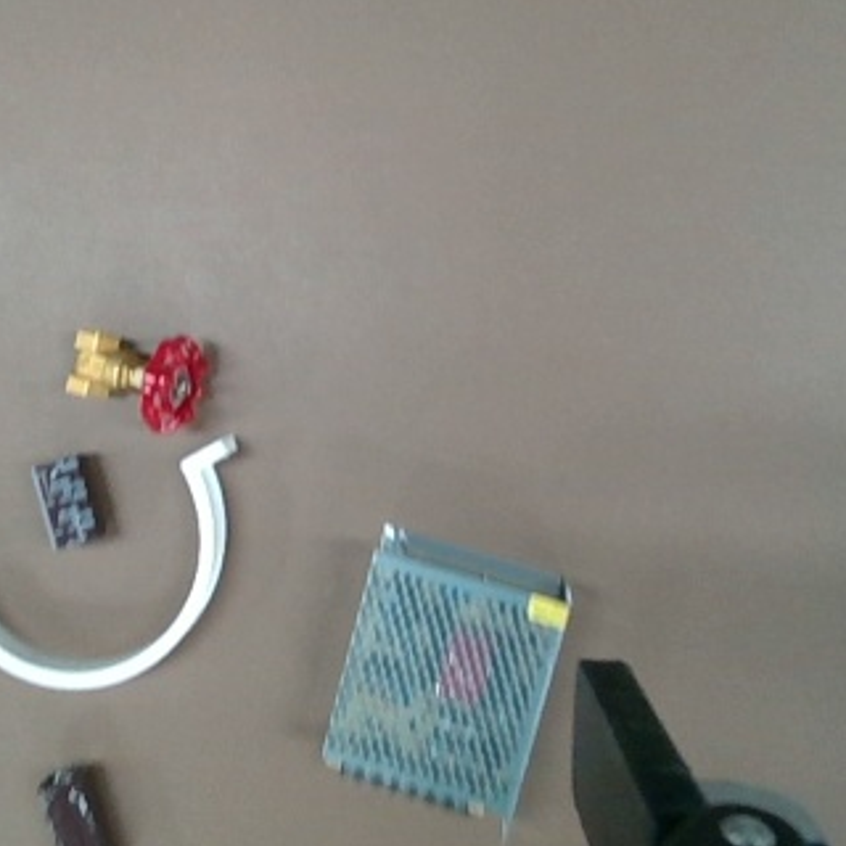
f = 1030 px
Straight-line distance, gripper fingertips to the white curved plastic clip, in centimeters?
Approximately 43.3 cm
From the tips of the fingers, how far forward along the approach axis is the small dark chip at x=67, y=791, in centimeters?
Approximately 36.8 cm
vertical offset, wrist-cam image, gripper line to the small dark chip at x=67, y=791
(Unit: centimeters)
22.1 cm down
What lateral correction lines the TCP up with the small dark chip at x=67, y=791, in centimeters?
13.5 cm left
